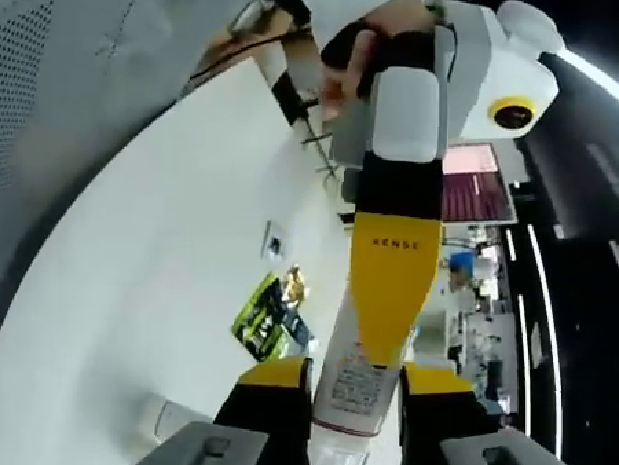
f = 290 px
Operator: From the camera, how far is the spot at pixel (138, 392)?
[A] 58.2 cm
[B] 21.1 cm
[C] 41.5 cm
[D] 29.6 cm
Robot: [B] 21.1 cm
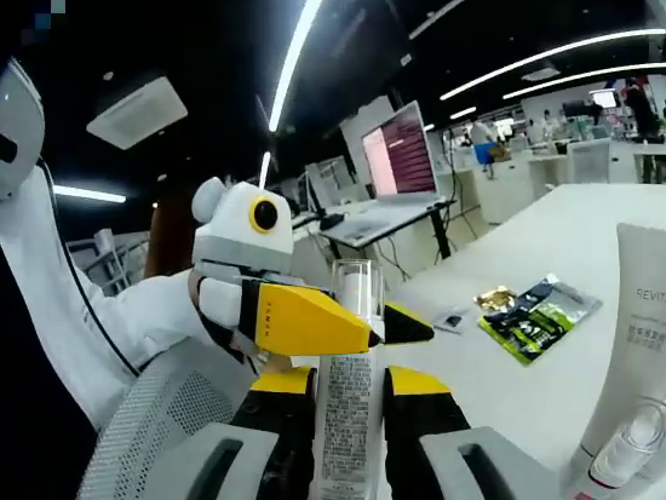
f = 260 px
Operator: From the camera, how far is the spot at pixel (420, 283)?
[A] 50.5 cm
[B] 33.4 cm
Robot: [A] 50.5 cm
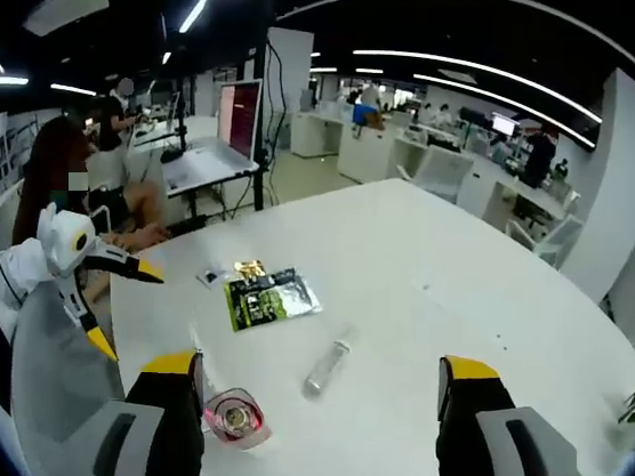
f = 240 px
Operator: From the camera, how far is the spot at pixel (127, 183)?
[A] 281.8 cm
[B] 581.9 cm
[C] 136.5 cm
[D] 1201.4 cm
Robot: [C] 136.5 cm
